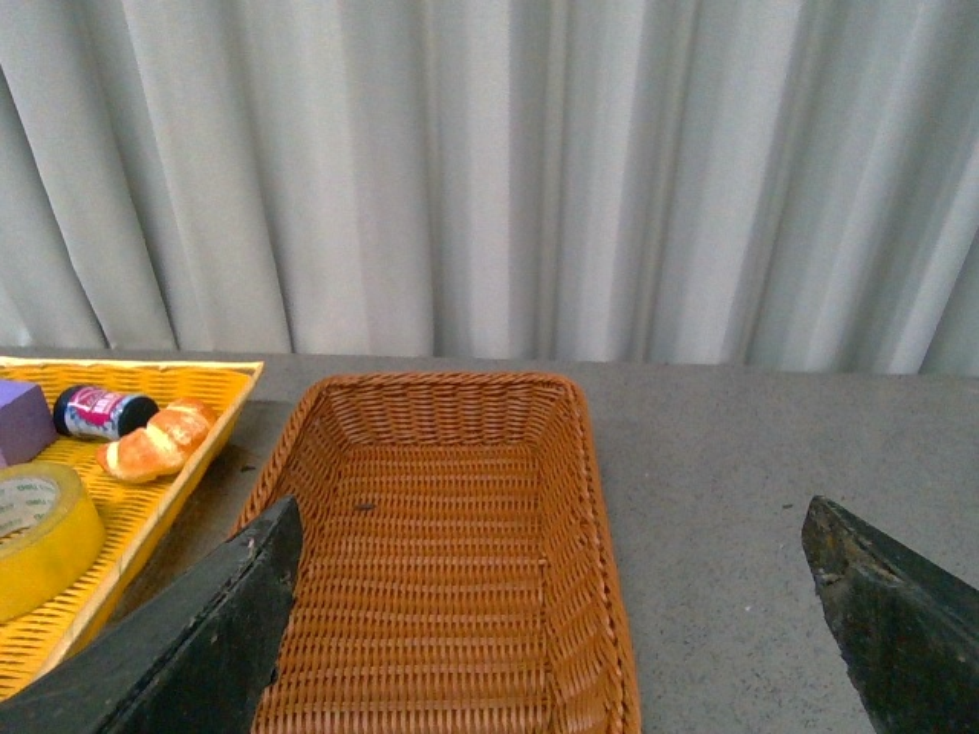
* **TCP vertical move in camera frame for the tape:** down
* **lateral gap to the tape (millimetres; positive means right):** -305
* **the basket at [456, 607] relative to gripper (millimetres; positive means right and up and forward):** [-31, -266, 195]
